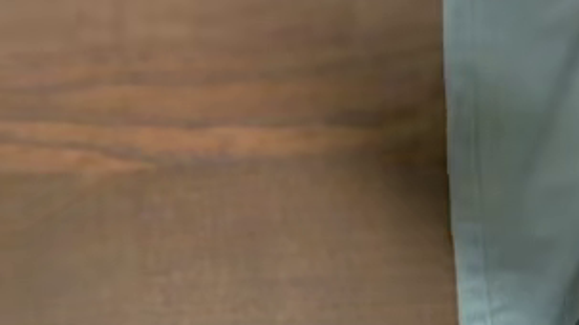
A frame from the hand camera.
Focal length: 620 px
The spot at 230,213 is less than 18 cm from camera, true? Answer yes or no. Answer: No.
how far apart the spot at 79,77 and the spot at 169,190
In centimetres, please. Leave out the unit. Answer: 9.1
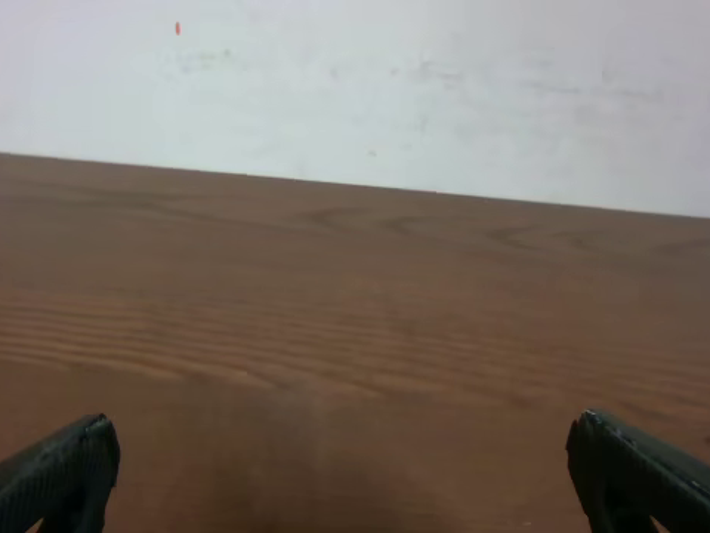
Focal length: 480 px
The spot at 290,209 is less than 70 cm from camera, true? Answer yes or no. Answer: Yes.
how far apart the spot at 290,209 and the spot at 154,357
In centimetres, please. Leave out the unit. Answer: 25.4
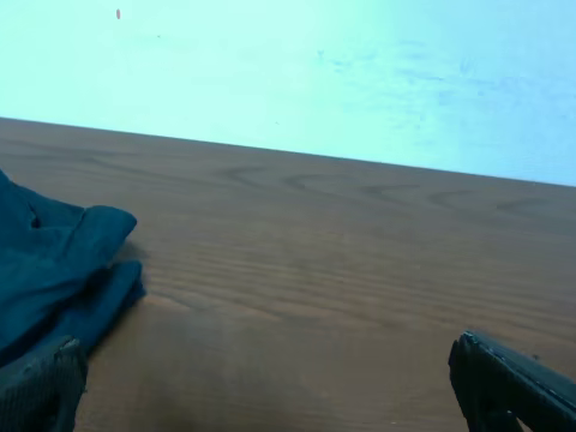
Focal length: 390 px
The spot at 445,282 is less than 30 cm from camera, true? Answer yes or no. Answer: No.
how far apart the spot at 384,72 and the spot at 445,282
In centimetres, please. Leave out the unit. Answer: 31.5
